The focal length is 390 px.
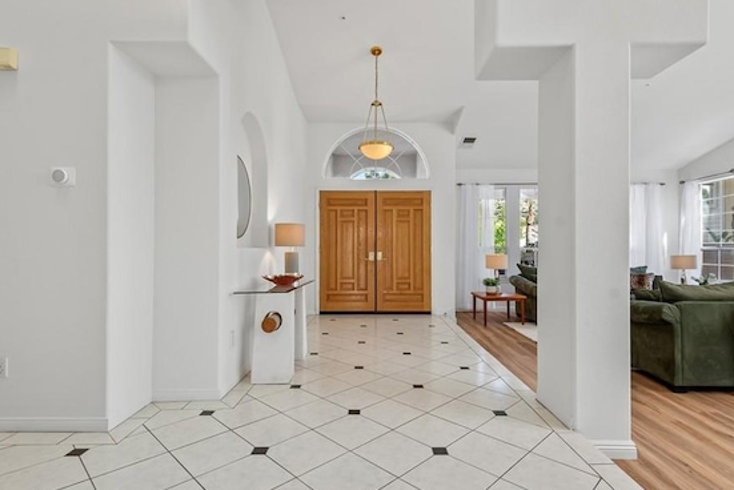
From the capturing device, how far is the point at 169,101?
10.0 ft

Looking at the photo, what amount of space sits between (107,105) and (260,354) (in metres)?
2.20

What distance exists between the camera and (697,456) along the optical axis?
2544 mm

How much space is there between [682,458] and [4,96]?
4.96 meters

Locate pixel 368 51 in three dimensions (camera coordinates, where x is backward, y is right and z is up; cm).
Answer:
(-525, 2, 261)

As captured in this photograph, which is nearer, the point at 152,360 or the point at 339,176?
the point at 152,360

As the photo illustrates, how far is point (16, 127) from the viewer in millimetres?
2567

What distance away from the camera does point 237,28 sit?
11.4 feet

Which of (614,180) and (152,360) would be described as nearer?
(614,180)

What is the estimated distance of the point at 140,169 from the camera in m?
2.90

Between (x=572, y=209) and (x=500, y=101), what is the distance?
4426mm

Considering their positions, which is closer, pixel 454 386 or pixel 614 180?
pixel 614 180

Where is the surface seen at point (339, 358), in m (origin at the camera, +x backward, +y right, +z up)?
(-4.27, -0.30, -1.23)

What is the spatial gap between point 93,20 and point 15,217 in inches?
53.9

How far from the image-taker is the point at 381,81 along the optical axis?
5912 millimetres

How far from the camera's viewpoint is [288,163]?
5.55 m

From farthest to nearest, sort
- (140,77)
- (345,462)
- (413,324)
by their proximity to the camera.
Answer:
(413,324), (140,77), (345,462)

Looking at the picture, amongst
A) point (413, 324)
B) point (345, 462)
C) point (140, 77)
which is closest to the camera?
point (345, 462)

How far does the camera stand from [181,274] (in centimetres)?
306

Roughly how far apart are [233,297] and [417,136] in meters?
4.90

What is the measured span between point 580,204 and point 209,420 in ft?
9.38

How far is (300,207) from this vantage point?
6.46m

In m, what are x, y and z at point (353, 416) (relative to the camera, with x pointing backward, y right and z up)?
(-2.79, -0.09, -1.21)
